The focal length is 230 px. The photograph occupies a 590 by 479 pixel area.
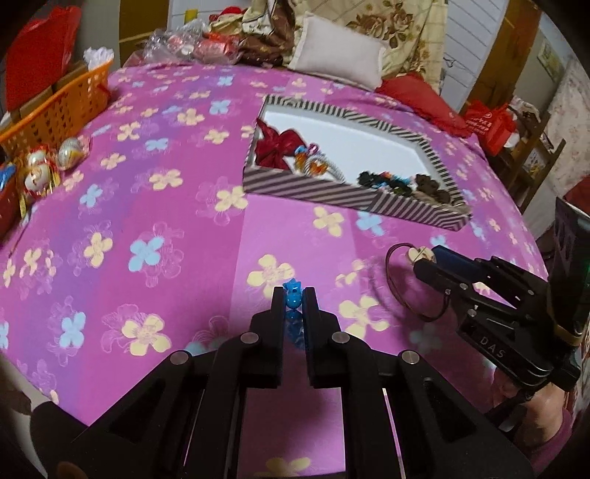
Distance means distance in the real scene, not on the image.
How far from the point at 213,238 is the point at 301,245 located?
3.34 inches

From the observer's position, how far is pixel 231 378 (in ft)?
0.186

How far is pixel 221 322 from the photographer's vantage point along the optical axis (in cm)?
16.4

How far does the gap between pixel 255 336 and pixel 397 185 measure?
27.5 centimetres

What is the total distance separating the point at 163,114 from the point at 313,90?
36.6 cm

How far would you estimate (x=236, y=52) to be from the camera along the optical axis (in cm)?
65.2

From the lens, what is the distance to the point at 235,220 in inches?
8.71

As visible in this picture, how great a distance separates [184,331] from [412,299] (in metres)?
0.216

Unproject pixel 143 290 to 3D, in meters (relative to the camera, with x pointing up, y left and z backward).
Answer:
(-0.042, 0.126, -0.162)

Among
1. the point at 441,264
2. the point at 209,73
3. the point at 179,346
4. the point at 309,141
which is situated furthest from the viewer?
the point at 209,73

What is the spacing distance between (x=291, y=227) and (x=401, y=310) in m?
0.139

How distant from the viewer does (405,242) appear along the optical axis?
0.827 feet

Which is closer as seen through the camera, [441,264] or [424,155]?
[441,264]

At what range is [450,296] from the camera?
134 mm

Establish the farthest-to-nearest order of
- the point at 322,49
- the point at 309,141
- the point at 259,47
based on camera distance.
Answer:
the point at 322,49 → the point at 259,47 → the point at 309,141

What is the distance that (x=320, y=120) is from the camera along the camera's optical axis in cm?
37.4

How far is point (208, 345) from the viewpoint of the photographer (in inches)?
5.96

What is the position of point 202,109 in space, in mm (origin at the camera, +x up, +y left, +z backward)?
(225, 153, -321)

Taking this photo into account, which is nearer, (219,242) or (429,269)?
(429,269)

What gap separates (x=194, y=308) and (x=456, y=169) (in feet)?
1.999

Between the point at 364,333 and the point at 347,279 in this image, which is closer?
the point at 364,333

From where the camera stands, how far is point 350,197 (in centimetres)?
24.4

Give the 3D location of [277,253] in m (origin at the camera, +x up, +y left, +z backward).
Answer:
(-0.011, 0.014, -0.209)
